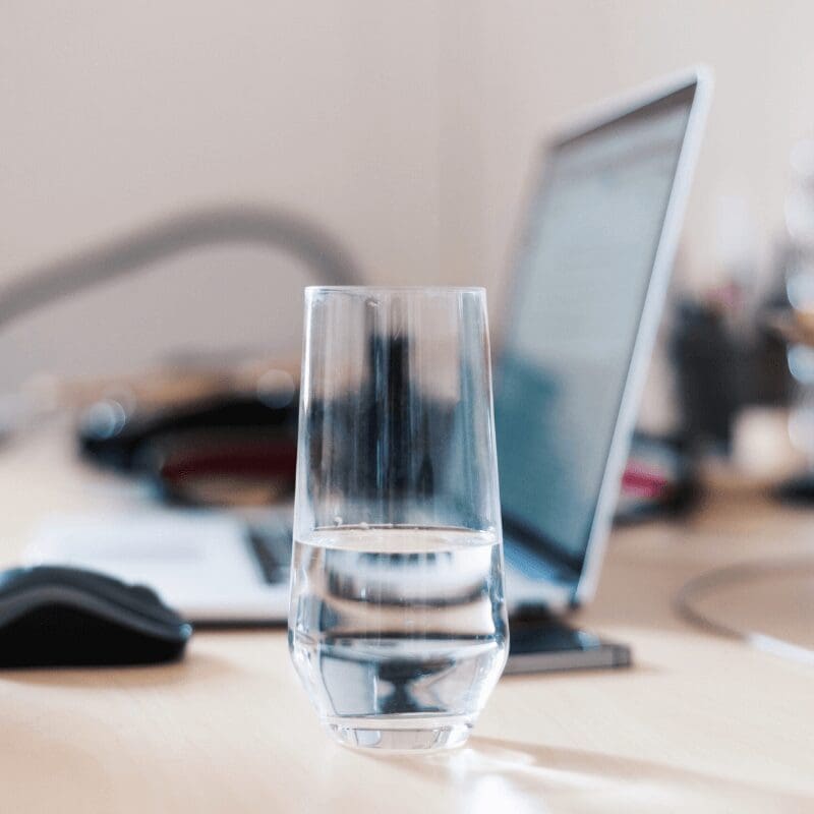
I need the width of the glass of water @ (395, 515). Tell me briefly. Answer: For the glass of water @ (395, 515), the width is 64 millimetres.
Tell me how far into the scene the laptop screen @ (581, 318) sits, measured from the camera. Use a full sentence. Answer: Along the camera's viewing axis, the laptop screen @ (581, 318) is 874 millimetres out.
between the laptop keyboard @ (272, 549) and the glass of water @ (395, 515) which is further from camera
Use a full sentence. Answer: For the laptop keyboard @ (272, 549) versus the glass of water @ (395, 515), the deeper object is the laptop keyboard.
